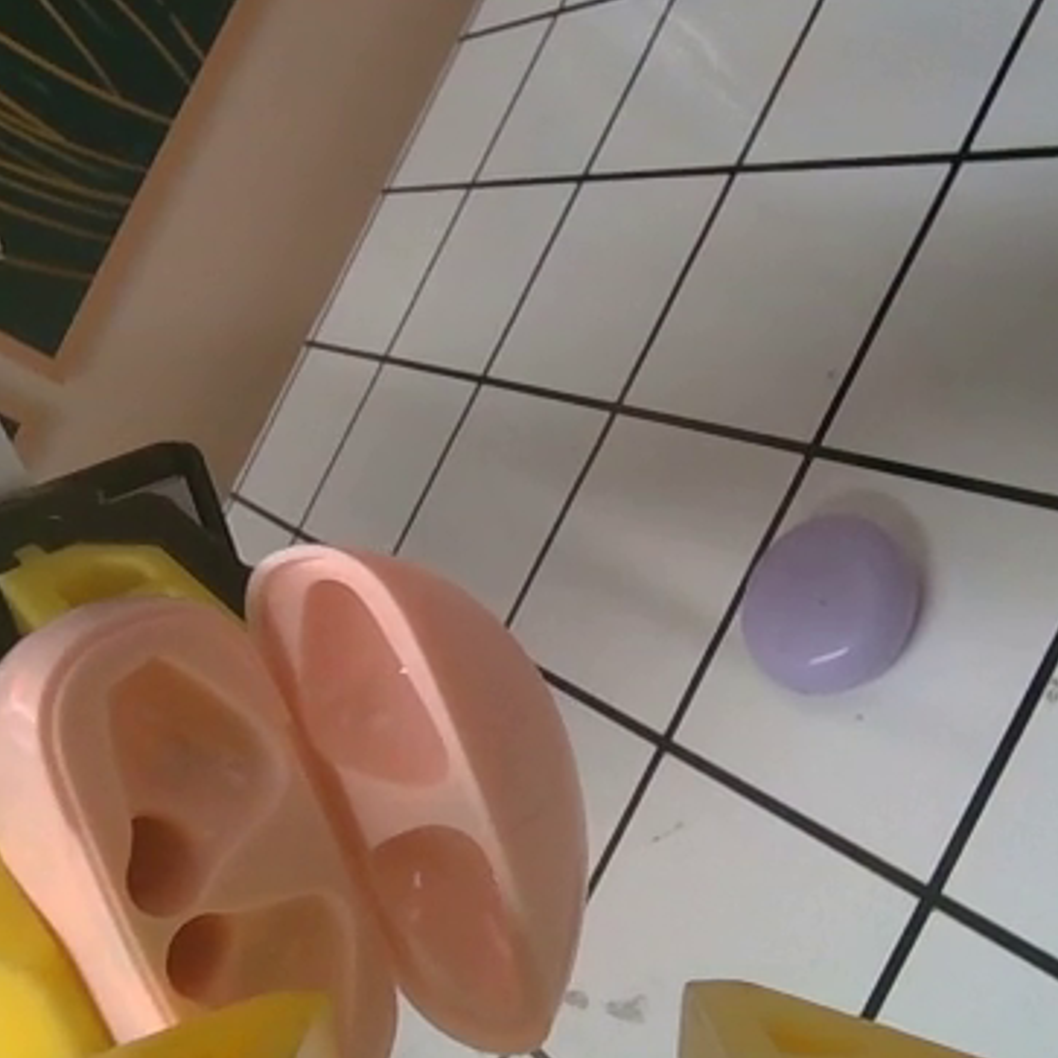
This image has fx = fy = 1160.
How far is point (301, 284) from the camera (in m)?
0.733
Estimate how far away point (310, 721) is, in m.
0.103
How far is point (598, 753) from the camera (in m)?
0.373
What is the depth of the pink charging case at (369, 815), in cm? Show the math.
Real size ~ 4.7 cm
Endpoints: (37, 908), (571, 760)
Apparent size = sqrt((571 - 37)**2 + (908 - 760)**2) = 554 px
Depth = focal length * real size / apparent size = 1160 * 4.7 / 554 = 9.8 cm
